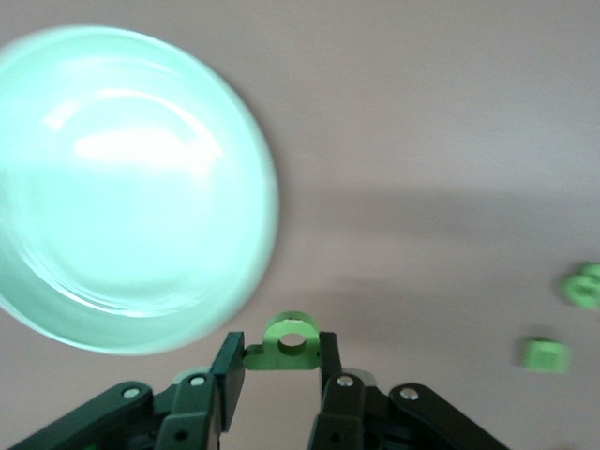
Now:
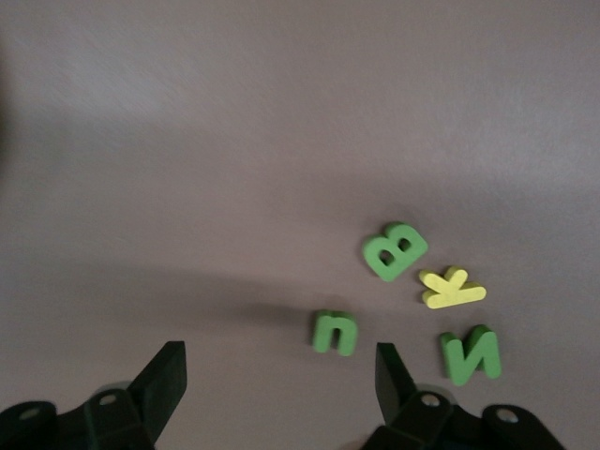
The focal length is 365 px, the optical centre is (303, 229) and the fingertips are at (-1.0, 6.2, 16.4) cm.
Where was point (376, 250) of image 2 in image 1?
[575, 286]
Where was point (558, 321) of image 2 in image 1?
out of view
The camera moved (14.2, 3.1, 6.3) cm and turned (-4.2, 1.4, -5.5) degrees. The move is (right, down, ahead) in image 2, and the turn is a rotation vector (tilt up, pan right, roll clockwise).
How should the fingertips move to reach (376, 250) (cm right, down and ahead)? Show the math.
Same point in image 1: (575, 286)
Lens distortion: small
With the camera's turn undone = (575, 286) rotated by (4.2, -1.4, 5.5) degrees = (553, 283)
Parallax in x = 553 - 376 = 177 px
Pixels from centre = 553 - 303 = 250 px
Depth = (focal length * move right - pixels from centre * move ahead) / parallax = (365 * 14.2 - 250 * 6.3) / 177 = (5183 - 1575) / 177 = 3608 / 177 = 20.4 cm
Right of the camera = (x - centre x) * depth / focal length = (376 - 303) * 20.4 / 365 = 4.1 cm
Down from the camera = (y - centre y) * depth / focal length = (250 - 229) * 20.4 / 365 = 1.2 cm
From the fingertips = (right, down, depth) - fingertips = (4.1, 1.2, 20.4) - (-1.0, 6.2, 16.4) = (5.1, -5.0, 4.0) cm
Between the fingers? no
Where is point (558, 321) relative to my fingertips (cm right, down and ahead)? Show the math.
Same point in image 1: out of view, so can't triangulate
Depth ~ 21.6 cm
Right of the camera ~ 15.3 cm
Down from the camera ~ 5.5 cm
From the fingertips = (right, down, depth) - fingertips = (15.3, 5.5, 21.6) - (-1.0, 6.2, 16.4) = (16.3, -0.7, 5.2) cm
Between the fingers? no
